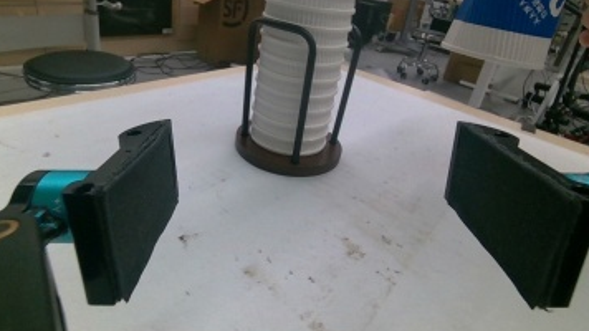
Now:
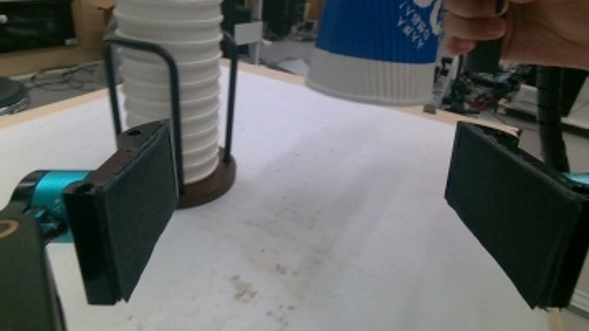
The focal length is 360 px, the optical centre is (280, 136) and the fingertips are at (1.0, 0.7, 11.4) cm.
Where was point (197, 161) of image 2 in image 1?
[313, 136]
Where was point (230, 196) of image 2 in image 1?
[336, 173]
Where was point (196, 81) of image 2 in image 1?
[327, 64]
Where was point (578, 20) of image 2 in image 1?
out of view
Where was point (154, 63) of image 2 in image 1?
[295, 43]
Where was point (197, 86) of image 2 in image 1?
[326, 68]
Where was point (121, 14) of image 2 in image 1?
out of view
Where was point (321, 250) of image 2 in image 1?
[423, 232]
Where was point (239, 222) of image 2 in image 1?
[345, 196]
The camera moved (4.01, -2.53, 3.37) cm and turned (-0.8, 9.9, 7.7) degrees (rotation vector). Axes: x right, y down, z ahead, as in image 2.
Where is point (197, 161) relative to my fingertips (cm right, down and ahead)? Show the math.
Match in image 1: (313, 136)
Lens distortion: small
Without the rotation = (313, 136) rotated by (0.8, -9.9, -7.7) degrees = (250, 131)
Parallax in x = 250 - 197 = 53 px
Pixels from centre = 250 - 280 = -30 px
Depth = (focal length * move right - pixels from centre * move ahead) / parallax = (360 * 4.01 - (-30) * 3.37) / 53 = (1443.6 - (-101.1)) / 53 = 1544.7 / 53 = 29.1 cm
Right of the camera = (x - centre x) * depth / focal length = (197 - 280) * 29.1 / 360 = -6.7 cm
Down from the camera = (y - centre y) * depth / focal length = (161 - 136) * 29.1 / 360 = 2.0 cm
Offset = (right, down, depth) - fingertips = (-6.7, 2.0, 29.1) - (1.0, 0.7, 11.4) = (-7.7, 1.3, 17.7) cm
Between the fingers? no
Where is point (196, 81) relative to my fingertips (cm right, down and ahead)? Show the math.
Match in image 1: (327, 64)
Lens distortion: small
Without the rotation = (327, 64) rotated by (0.8, -9.9, -7.7) degrees = (254, 58)
Parallax in x = 254 - 196 = 58 px
Pixels from centre = 254 - 280 = -26 px
Depth = (focal length * move right - pixels from centre * move ahead) / parallax = (360 * 4.01 - (-26) * 3.37) / 58 = (1443.6 - (-87.62)) / 58 = 1531.22 / 58 = 26.4 cm
Right of the camera = (x - centre x) * depth / focal length = (196 - 280) * 26.4 / 360 = -6.2 cm
Down from the camera = (y - centre y) * depth / focal length = (81 - 136) * 26.4 / 360 = -4.0 cm
Offset = (right, down, depth) - fingertips = (-6.2, -4.0, 26.4) - (1.0, 0.7, 11.4) = (-7.2, -4.7, 15.0) cm
Between the fingers? no
